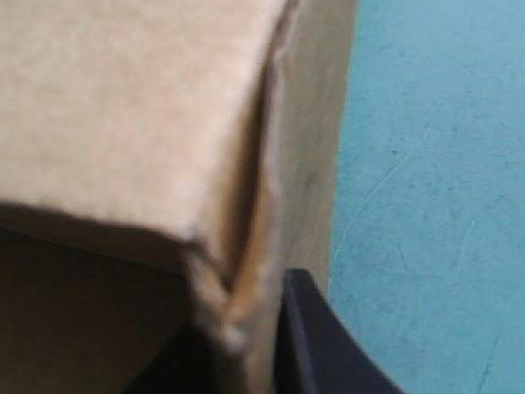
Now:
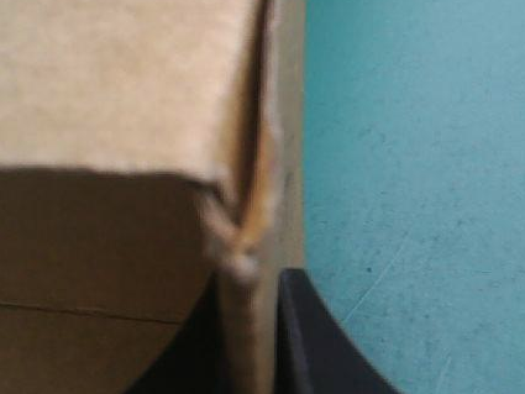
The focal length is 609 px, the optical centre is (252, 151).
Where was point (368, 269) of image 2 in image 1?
[394, 152]
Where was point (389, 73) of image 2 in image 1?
[405, 4]
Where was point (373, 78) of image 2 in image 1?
[391, 7]
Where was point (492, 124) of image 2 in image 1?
[500, 45]
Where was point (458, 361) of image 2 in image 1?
[482, 224]
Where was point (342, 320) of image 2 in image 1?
[371, 191]
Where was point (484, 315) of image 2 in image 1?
[503, 188]
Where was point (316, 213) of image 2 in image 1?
[343, 107]
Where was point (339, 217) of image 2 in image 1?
[364, 111]
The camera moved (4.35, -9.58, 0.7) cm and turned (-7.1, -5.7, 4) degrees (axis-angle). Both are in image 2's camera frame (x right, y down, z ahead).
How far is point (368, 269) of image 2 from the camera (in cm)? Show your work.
Same point in image 1: (394, 152)
Lens distortion: small
Without the rotation = (394, 152) rotated by (7.1, 5.7, -4) degrees = (458, 63)
Disparity in y = 63 − 269 = -206 px
Pixels from centre = 63 − 151 = -88 px
Depth = (focal length × move down − pixels from centre × move ahead) / disparity = (609 × (-9.58) − (-88) × 0.7) / (-206) = (-5834.22 − (-61.6)) / (-206) = -5772.62 / (-206) = 28.0 cm
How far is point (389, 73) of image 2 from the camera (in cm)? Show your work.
Same point in image 1: (405, 4)
Lens distortion: small
Without the rotation = (405, 4) rotated by (7.1, 5.7, -4) degrees = (465, -98)
Disparity in y = -98 − 73 = -171 px
Pixels from centre = -98 − 151 = -249 px
Depth = (focal length × move down − pixels from centre × move ahead) / disparity = (609 × (-9.58) − (-249) × 0.7) / (-171) = (-5834.22 − (-174.3)) / (-171) = -5659.92 / (-171) = 33.1 cm
